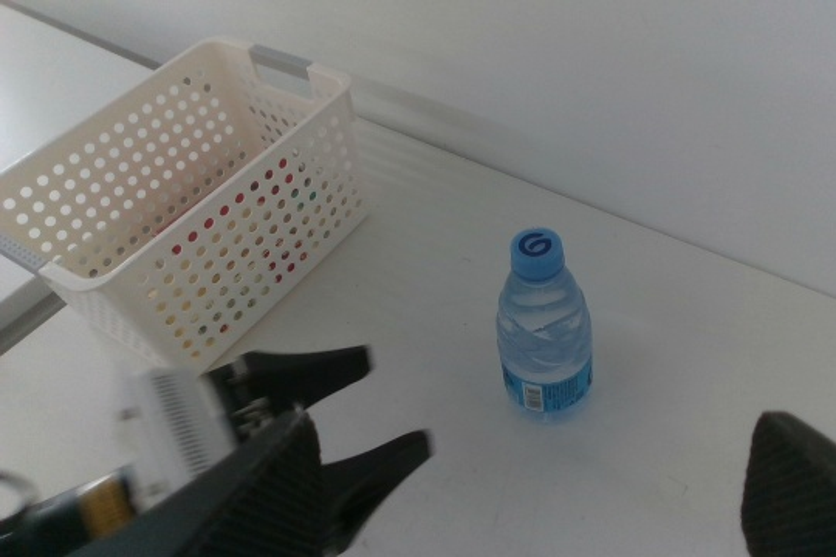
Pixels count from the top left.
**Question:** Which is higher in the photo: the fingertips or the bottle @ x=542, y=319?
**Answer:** The bottle @ x=542, y=319.

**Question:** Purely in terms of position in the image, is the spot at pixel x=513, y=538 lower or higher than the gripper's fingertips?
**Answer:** Lower.

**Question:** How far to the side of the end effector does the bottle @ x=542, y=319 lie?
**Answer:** 2.1 centimetres to the right.

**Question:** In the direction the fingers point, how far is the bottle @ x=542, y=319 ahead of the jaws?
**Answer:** 29.4 centimetres.

